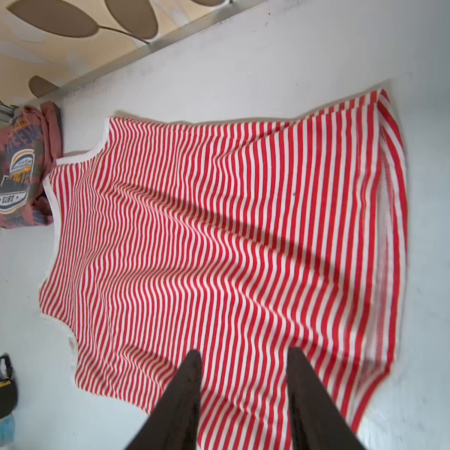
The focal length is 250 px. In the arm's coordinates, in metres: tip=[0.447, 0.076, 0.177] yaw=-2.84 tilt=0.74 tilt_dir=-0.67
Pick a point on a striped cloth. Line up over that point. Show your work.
Striped cloth: pixel (231, 235)
Where the gripper would land: (318, 296)
Offset right in the picture ≈ -0.092 m
Offset up in the picture ≈ 0.058 m
Picture right, in the arm's axes = (cos(yaw), sin(yaw)) = (cos(-2.84), sin(-2.84)) = (-0.955, -0.297)
Picture up, in the arm's axes = (-sin(yaw), cos(yaw)) = (0.297, -0.955)
Move = offset right × picture right + offset up × picture up = -0.092 × (-0.955, -0.297) + 0.058 × (0.297, -0.955) = (0.105, -0.028) m
New position = tip + move = (0.447, 0.076) + (0.105, -0.028) = (0.552, 0.048) m
Distance to move = √(0.105² + (-0.028)²) = 0.109 m
Lined up already (within 0.02 m)? 0.109 ≥ 0.02, so no
